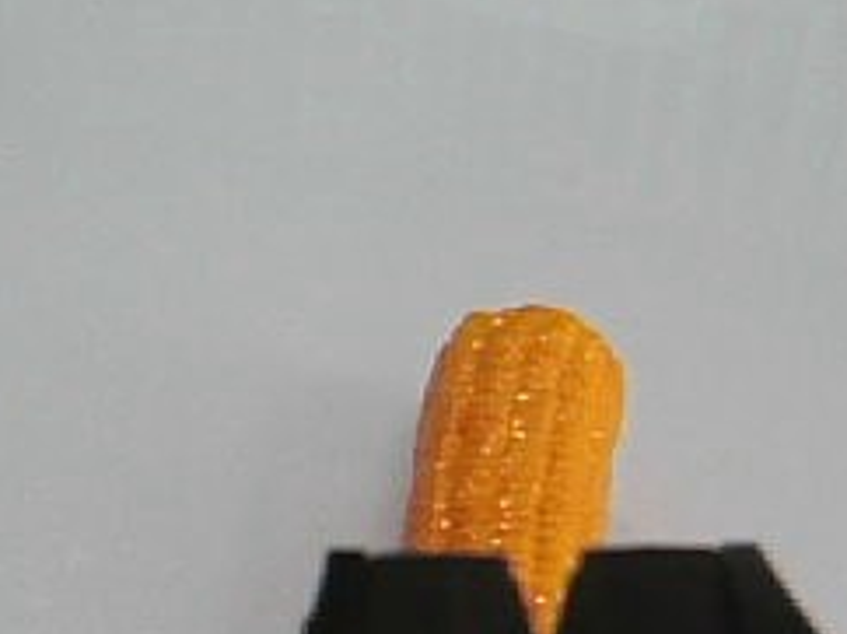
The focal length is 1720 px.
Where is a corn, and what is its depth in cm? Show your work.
Position in the image: (519, 422)
Endpoints: (415, 468), (612, 498)
Apparent span = √((612 − 415)² + (498 − 468)²) = 199 px
True span ≈ 4.2 cm
Depth = focal length × true span / apparent span = 1720 × 4.2 / 199 = 36.3 cm
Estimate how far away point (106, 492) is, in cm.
39.3
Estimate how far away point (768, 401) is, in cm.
46.7
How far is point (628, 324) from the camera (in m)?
0.491
